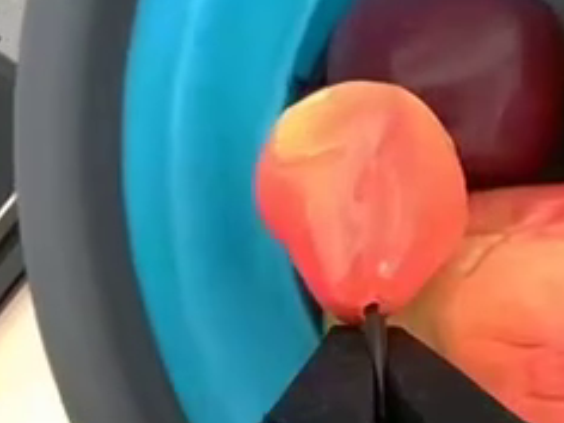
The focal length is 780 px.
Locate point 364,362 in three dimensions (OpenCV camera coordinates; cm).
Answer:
(1.0, 1.8, 9.2)

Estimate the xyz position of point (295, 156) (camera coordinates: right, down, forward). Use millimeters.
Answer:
(2, -8, 110)

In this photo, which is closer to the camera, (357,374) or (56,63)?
(357,374)

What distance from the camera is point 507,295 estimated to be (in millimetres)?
121

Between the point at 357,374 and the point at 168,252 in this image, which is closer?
the point at 357,374

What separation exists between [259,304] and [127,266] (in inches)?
1.17

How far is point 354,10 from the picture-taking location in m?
0.15

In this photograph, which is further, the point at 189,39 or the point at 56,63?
the point at 189,39

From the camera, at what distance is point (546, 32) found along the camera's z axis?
0.452ft

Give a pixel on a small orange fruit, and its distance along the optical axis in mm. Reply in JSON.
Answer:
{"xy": [359, 199], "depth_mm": 105}

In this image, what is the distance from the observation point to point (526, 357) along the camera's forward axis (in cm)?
11.8

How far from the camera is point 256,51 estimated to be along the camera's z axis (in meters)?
0.15

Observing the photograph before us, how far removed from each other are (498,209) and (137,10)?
0.07m

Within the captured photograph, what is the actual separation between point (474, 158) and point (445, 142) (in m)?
0.03

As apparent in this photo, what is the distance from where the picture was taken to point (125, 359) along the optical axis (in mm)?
104

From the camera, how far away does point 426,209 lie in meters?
0.11

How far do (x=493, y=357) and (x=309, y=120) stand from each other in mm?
47

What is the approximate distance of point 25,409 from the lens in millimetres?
336
